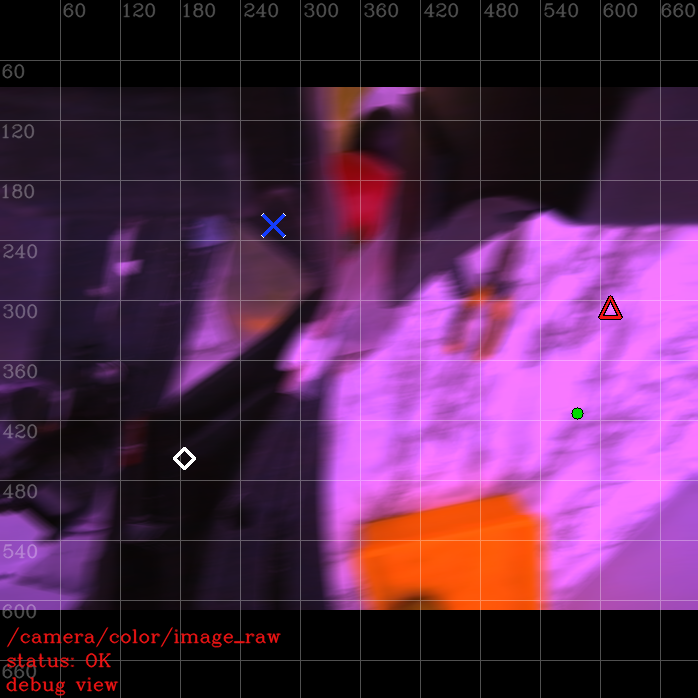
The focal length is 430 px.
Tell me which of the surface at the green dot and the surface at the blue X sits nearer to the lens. The surface at the blue X.
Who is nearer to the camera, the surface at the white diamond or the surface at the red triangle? The surface at the white diamond.
